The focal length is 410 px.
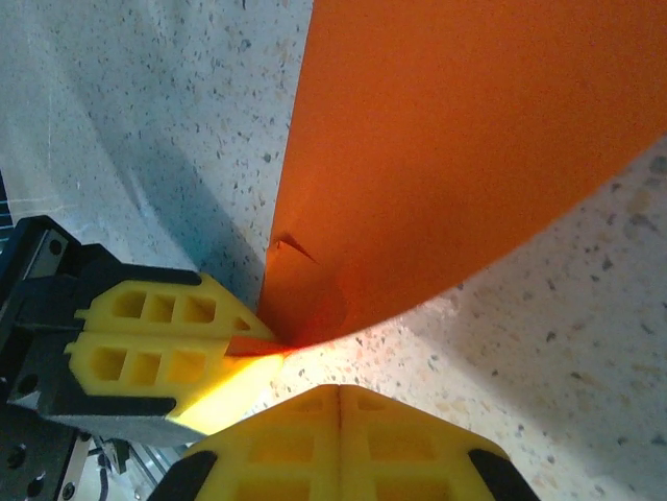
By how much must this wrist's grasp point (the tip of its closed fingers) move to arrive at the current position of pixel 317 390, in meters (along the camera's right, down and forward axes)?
(-0.005, -0.006, -0.007)

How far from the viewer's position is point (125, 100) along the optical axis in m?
0.206

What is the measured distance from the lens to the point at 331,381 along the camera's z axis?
5.48 inches

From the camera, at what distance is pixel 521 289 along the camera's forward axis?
8.7 centimetres

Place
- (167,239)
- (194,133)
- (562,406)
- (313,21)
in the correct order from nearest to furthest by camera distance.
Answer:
(562,406) < (313,21) < (194,133) < (167,239)

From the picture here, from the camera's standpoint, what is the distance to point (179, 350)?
13.0 centimetres

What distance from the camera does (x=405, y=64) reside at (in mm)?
91

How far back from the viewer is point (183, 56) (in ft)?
0.525

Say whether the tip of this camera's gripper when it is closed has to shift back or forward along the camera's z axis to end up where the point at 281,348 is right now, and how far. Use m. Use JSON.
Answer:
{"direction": "forward", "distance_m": 0.046}

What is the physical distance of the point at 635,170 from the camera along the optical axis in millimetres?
69

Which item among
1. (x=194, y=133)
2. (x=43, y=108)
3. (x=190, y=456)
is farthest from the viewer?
(x=43, y=108)

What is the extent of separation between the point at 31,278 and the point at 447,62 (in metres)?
0.147

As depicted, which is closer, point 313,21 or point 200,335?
point 313,21

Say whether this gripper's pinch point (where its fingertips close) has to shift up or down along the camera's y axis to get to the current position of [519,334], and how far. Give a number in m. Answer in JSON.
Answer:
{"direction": "up", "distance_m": 0.017}

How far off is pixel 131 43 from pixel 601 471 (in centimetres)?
23.2

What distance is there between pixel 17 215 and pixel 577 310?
62.2 centimetres

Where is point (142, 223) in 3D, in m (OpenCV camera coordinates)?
(-0.108, -0.017, 0.227)

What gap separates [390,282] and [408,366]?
25 mm

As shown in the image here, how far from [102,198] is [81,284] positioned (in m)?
0.151

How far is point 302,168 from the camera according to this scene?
124mm

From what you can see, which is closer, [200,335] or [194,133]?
[200,335]

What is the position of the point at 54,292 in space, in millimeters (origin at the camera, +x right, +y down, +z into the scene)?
(-93, 13, 133)

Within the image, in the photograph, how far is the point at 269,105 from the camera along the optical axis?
13.1cm

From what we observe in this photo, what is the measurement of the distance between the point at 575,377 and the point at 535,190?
0.129ft

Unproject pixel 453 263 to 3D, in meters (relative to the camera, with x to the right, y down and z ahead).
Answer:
(0.028, 0.002, 0.095)

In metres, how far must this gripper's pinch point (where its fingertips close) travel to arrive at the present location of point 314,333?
0.042
